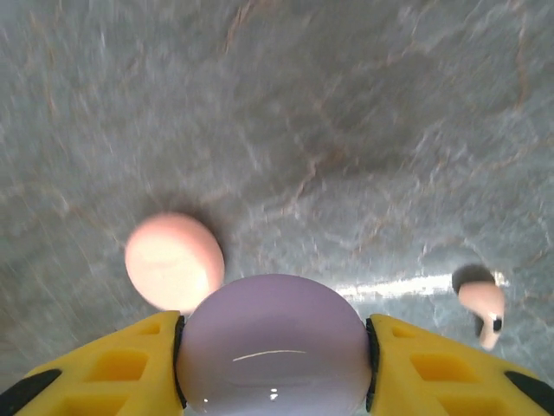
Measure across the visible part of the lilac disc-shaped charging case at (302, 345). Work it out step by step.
Actual size ≈ 4.1 cm
Edges: (182, 345), (368, 345)
Size in the image = 368 - 182 = 186 px
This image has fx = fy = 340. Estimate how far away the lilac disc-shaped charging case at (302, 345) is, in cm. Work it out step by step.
Depth = focal length × actual size / size in the image = 340 × 4.1 / 186 = 7.5 cm
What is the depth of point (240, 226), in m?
0.162
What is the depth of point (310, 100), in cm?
13.6
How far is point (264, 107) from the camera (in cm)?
14.2
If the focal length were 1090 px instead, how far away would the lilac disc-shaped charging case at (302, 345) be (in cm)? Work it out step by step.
Depth = focal length × actual size / size in the image = 1090 × 4.1 / 186 = 24.0 cm
